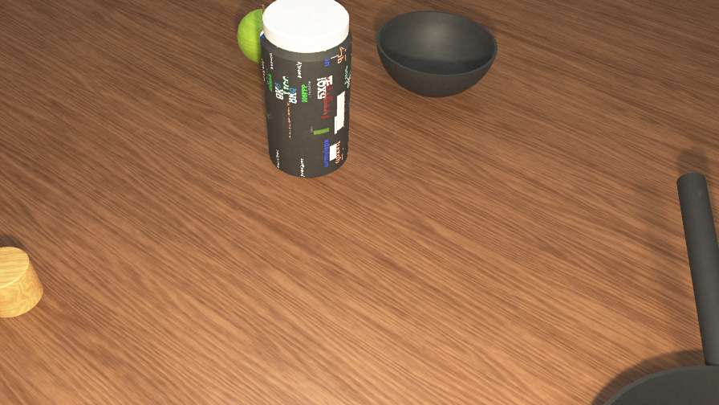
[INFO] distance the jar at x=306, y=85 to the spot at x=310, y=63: 21 millimetres
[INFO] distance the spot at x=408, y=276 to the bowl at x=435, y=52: 328 millimetres
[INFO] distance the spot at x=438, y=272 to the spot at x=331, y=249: 93 millimetres
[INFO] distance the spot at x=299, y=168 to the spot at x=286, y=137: 36 millimetres
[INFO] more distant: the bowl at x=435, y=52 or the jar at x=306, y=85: the bowl
